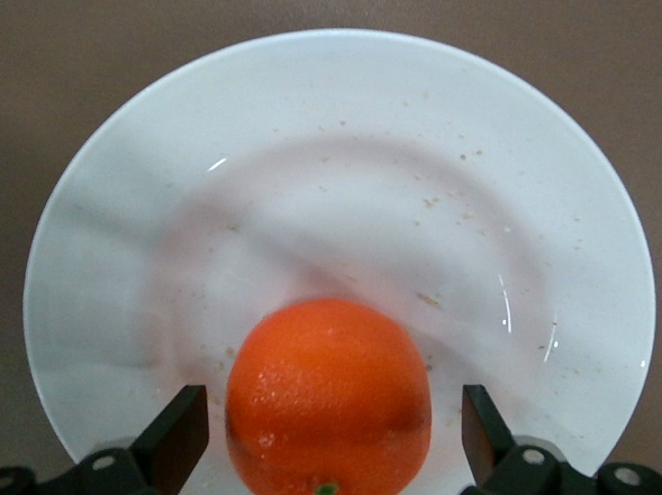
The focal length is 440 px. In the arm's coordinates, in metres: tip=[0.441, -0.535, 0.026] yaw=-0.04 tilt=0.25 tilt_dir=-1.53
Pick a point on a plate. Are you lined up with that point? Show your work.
Plate: at (371, 158)
Going straight down, the gripper lands at: (335, 394)
Error right in the image ~ 0.016 m
Error up in the image ~ 0.085 m
Image right, in the arm's axes = (cos(yaw), sin(yaw)) = (cos(-0.04), sin(-0.04)) = (0.999, -0.040)
Image up, in the arm's axes = (-sin(yaw), cos(yaw)) = (0.040, 0.999)
Move = error right * image right + error up * image up = 0.016 * (0.999, -0.040) + 0.085 * (0.040, 0.999) = (0.019, 0.084) m
Goal = tip + move = (0.441, -0.535) + (0.019, 0.084) = (0.460, -0.451) m
Distance to move = sqrt(0.019**2 + 0.084**2) = 0.086 m
Lined up (within 0.02 m)? 0.086 >= 0.02, so no
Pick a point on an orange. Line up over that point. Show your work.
Orange: at (328, 395)
Going straight down, the gripper lands at: (335, 394)
Error right in the image ~ 0.000 m
Error up in the image ~ 0.021 m
Image right, in the arm's axes = (cos(yaw), sin(yaw)) = (cos(-0.04), sin(-0.04)) = (0.999, -0.040)
Image up, in the arm's axes = (-sin(yaw), cos(yaw)) = (0.040, 0.999)
Move = error right * image right + error up * image up = 0.000 * (0.999, -0.040) + 0.021 * (0.040, 0.999) = (0.001, 0.021) m
Goal = tip + move = (0.441, -0.535) + (0.001, 0.021) = (0.442, -0.514) m
Distance to move = sqrt(0.001**2 + 0.021**2) = 0.021 m
Lined up already (within 0.02 m)? 0.021 >= 0.02, so no
